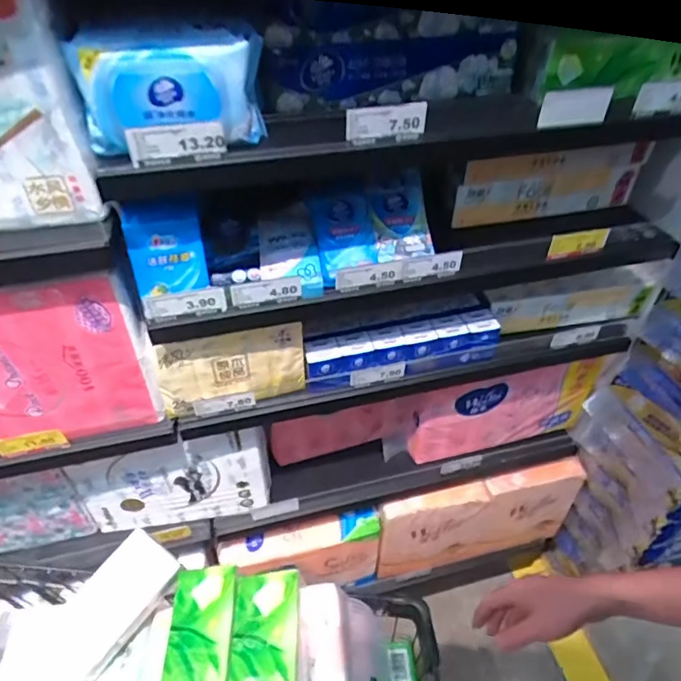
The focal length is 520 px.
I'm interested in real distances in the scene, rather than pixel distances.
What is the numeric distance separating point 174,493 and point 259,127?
67.8cm

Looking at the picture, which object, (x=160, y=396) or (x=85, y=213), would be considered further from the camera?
(x=160, y=396)

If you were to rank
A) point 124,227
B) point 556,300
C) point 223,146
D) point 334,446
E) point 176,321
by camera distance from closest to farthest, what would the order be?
1. point 223,146
2. point 124,227
3. point 176,321
4. point 556,300
5. point 334,446

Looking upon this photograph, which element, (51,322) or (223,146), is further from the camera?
(51,322)

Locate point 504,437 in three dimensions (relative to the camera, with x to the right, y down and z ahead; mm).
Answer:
(363, 215, 1149)

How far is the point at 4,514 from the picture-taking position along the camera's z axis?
2.972 ft

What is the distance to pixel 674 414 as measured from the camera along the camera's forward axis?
915mm

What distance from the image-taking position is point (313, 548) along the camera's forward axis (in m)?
1.096

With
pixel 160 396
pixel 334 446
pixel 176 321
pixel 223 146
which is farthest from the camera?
pixel 334 446

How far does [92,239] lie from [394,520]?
83.3 cm

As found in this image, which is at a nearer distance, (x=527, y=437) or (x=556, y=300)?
(x=556, y=300)

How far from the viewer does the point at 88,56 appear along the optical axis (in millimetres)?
482

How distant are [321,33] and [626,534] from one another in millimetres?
1111

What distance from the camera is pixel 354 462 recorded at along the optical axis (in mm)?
1135

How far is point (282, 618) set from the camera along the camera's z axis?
1.945 ft

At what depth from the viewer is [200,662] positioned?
56.8 cm

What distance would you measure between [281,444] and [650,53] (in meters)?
0.905

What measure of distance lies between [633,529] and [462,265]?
29.24 inches

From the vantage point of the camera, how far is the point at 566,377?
105.2 cm

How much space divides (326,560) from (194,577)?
554mm

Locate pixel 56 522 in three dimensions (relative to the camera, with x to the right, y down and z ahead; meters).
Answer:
(-0.522, 0.334, 0.953)

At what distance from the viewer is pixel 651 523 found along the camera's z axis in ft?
3.285

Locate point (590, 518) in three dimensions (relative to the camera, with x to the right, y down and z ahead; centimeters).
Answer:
(60.1, 42.8, 124.8)
